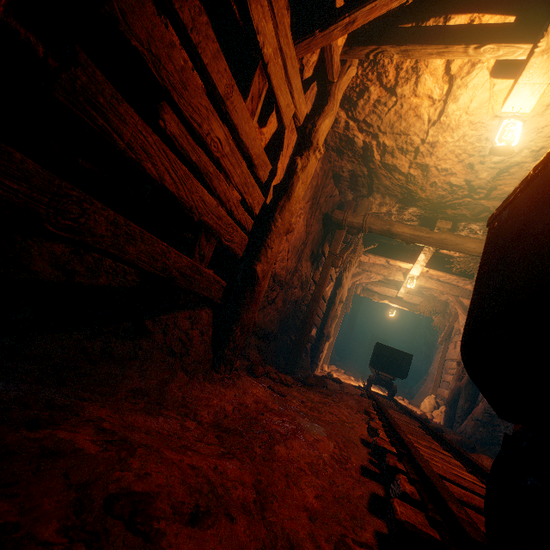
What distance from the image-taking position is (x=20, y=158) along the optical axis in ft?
3.60

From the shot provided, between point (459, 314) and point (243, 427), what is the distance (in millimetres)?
10337

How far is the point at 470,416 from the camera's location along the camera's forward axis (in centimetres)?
684

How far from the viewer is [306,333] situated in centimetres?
638

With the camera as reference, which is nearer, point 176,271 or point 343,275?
point 176,271

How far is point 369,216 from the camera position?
6289 millimetres

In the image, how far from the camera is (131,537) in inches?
28.7

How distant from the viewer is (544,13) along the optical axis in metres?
2.65

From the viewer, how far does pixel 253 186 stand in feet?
9.07

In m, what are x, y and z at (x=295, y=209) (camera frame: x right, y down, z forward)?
(0.23, -0.76, 3.18)

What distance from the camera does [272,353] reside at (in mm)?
5922

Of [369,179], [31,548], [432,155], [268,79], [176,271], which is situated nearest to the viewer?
[31,548]

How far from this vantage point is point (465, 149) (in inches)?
169

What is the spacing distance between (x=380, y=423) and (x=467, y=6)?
4393mm

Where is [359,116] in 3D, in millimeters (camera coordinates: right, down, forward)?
(1416, -2653, 4602)

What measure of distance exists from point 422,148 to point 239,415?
4.83m

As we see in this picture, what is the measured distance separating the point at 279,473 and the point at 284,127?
3.13 meters

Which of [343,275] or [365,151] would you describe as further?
[343,275]

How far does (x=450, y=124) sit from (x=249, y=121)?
335cm

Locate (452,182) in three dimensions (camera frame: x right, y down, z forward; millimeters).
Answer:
(3201, -1667, 4961)

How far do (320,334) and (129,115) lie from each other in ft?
26.2

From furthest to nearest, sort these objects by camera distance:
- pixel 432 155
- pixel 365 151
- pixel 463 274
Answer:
1. pixel 463 274
2. pixel 365 151
3. pixel 432 155
